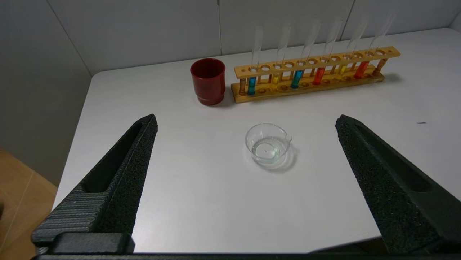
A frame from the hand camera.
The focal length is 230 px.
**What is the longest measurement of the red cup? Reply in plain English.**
From one end to the other, the red cup is roughly 4.4in.

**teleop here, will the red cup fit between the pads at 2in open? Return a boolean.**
false

